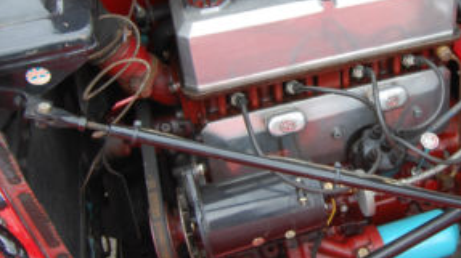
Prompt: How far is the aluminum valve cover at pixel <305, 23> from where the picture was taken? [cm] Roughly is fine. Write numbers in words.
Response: one hundred thirty-eight centimetres

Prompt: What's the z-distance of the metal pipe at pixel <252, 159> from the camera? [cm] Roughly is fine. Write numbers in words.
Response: one hundred thirty-four centimetres

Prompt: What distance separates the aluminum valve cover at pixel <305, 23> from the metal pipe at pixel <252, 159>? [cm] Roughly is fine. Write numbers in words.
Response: twenty-one centimetres

